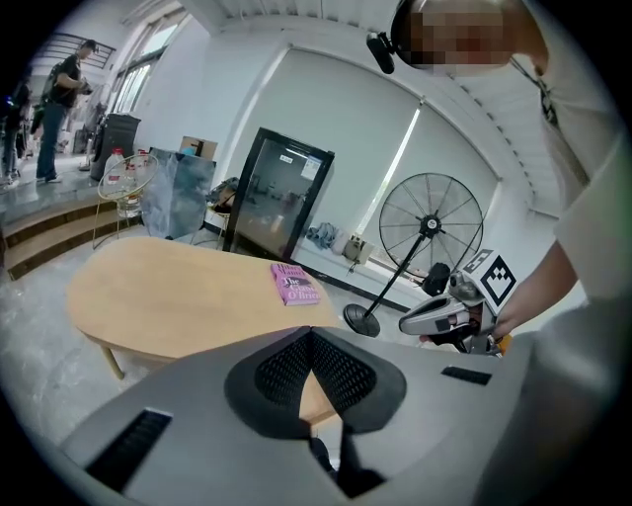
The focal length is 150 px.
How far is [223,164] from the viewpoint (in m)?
1.39

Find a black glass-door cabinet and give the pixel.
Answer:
[279, 193]

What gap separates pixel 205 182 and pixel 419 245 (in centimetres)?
210.6

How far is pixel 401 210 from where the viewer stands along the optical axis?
98.1 centimetres

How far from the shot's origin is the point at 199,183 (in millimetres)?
1209

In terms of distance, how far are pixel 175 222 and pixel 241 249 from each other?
0.94 m

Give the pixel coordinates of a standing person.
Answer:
(63, 83)

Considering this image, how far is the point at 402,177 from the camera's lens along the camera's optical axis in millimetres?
1443

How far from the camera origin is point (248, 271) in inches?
24.37

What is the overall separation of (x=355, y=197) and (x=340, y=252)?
25.64 inches

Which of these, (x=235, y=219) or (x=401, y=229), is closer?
(x=235, y=219)

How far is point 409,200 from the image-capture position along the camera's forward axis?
944 mm

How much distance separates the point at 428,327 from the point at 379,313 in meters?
1.70

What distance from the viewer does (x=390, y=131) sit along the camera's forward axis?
4.161 feet

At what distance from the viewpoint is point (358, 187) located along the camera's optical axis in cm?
154.1

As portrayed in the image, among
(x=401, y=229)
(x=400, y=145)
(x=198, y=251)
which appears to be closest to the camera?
(x=198, y=251)

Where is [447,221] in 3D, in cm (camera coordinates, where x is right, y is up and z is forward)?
(101.0, 23.0, 87.4)

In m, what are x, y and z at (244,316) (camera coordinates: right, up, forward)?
(-0.208, -0.198, 0.416)

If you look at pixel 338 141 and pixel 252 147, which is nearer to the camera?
pixel 252 147
